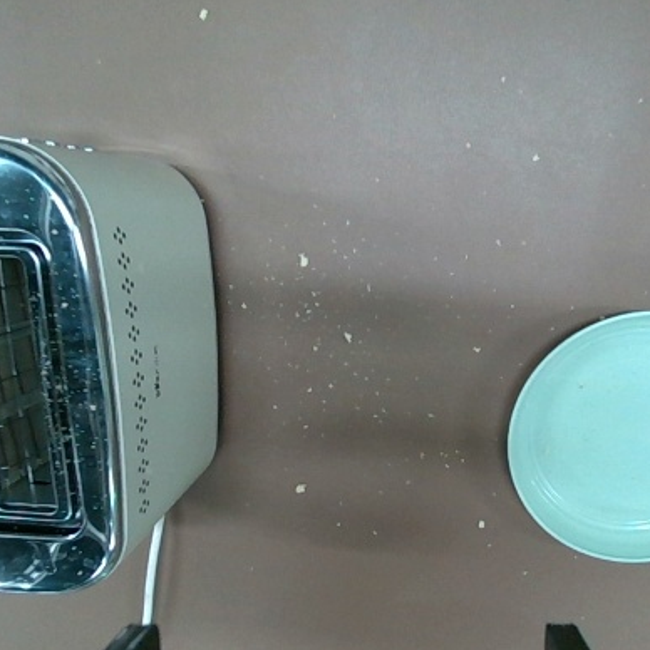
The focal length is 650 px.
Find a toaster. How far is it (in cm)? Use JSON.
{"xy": [61, 258], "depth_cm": 31.0}
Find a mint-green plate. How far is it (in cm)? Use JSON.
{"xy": [645, 426], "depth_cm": 49.3}
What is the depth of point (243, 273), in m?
0.489
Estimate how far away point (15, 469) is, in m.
0.365
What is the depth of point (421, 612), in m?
0.563
